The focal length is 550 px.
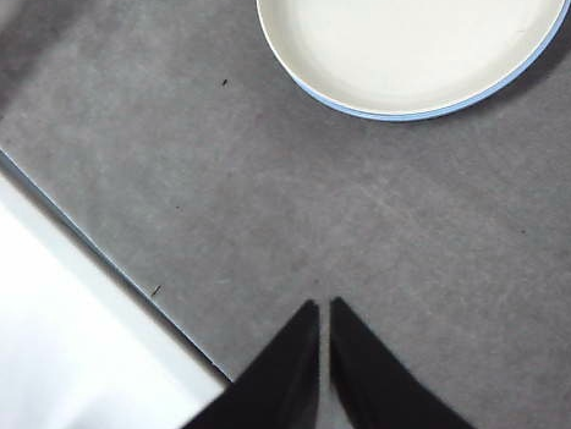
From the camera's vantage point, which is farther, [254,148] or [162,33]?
[162,33]

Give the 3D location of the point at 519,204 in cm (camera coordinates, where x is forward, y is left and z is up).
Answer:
(31.3, -13.6, 0.6)

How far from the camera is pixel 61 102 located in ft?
1.508

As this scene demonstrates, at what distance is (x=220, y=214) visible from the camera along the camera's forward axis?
0.383 meters

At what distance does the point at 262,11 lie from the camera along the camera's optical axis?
380 millimetres

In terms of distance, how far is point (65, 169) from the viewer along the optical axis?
0.440m

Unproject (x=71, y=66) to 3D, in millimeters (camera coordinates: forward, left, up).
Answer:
(466, 177, 123)

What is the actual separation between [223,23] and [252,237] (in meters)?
0.174

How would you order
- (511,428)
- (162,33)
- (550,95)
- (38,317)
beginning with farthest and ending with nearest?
(162,33) → (38,317) → (550,95) → (511,428)

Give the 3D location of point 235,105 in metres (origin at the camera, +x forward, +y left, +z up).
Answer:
(0.401, 0.037, 0.080)

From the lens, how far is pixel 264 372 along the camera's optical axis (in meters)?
0.091

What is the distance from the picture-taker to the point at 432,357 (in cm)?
31.2

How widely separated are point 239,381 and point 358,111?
0.273 meters

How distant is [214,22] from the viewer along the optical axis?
42.7 cm

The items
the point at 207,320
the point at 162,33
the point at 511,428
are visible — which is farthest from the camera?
the point at 162,33

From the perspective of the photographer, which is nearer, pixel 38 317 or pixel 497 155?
pixel 497 155

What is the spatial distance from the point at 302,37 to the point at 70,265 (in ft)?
0.767

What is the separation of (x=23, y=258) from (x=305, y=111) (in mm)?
236

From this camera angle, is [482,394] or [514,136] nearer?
[482,394]

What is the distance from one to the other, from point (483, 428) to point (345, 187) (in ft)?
0.523

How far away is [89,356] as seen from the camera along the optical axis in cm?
38.7

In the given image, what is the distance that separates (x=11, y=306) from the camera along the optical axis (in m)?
0.420

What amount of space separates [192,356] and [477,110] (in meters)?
0.239
